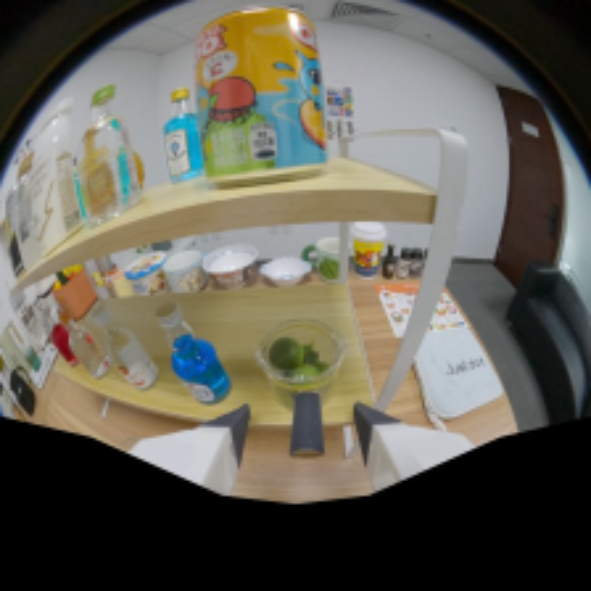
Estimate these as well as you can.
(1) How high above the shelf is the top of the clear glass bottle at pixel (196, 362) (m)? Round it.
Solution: 0.10
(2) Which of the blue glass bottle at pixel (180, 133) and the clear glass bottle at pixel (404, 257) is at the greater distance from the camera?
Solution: clear glass bottle
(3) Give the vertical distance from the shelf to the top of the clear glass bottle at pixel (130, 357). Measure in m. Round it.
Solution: 0.10
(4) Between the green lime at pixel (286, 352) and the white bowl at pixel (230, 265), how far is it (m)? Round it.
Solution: 0.49
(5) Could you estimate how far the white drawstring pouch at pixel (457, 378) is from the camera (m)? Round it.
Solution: 0.31
